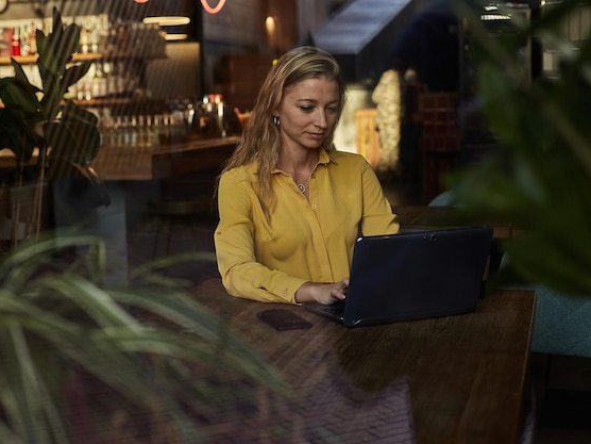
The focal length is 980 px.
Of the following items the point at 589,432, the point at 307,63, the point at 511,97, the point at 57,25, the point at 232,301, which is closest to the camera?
the point at 511,97

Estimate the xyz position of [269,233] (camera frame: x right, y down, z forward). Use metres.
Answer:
(-0.07, 0.03, 2.67)

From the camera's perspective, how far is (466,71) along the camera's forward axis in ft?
21.4

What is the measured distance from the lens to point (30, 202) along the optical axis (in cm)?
474

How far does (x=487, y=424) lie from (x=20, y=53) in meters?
5.88

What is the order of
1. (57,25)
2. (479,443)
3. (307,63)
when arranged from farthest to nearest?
(57,25)
(307,63)
(479,443)

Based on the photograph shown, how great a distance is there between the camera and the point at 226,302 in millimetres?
2047

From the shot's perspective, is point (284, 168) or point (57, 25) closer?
point (284, 168)

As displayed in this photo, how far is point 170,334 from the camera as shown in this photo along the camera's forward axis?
0.96 m

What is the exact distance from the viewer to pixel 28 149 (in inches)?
180

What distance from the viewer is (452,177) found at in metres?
0.57

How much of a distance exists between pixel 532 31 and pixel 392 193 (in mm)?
6377

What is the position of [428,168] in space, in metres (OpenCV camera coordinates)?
(0.94, -0.37, 6.90)

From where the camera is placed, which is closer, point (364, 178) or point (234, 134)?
point (364, 178)

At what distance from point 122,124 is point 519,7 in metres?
6.12

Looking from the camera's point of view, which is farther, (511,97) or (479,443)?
(479,443)

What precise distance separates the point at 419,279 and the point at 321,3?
553 centimetres

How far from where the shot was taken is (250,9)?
292 inches

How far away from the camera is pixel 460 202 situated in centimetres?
58

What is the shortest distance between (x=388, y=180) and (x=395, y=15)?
46.1 inches

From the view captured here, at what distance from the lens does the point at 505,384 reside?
1626mm

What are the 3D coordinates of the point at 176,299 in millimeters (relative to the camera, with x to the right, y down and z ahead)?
(-122, 80, 1009)

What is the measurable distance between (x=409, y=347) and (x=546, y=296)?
1.13m
